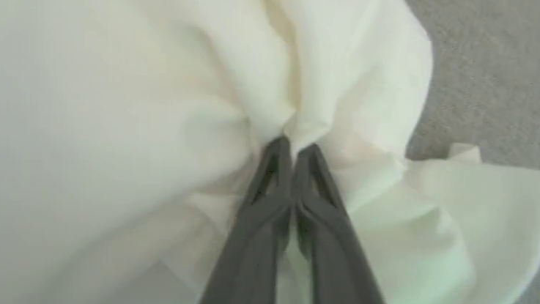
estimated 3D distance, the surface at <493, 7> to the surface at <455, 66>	4 cm
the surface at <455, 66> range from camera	14 cm
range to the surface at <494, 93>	15 cm
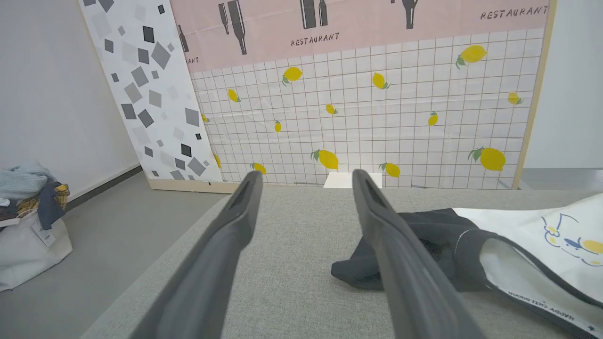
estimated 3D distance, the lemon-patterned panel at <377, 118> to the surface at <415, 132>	15 cm
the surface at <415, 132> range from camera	87 cm
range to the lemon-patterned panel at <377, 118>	90 cm
